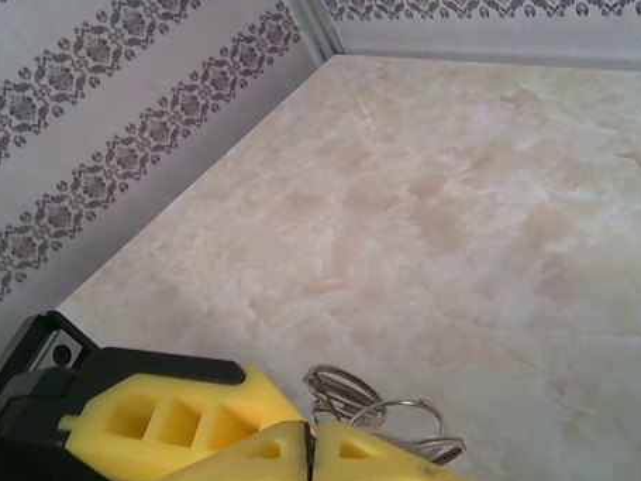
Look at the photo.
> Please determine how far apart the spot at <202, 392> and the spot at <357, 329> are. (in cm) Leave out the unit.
35.4
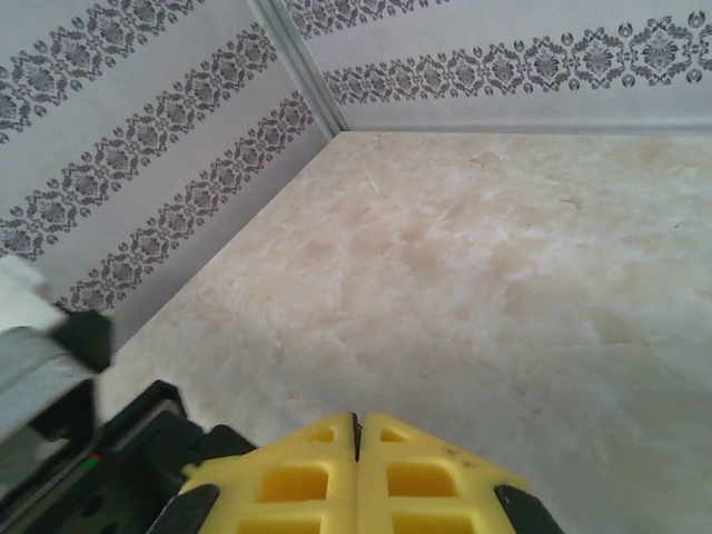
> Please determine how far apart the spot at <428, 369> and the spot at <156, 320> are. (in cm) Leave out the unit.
48.4
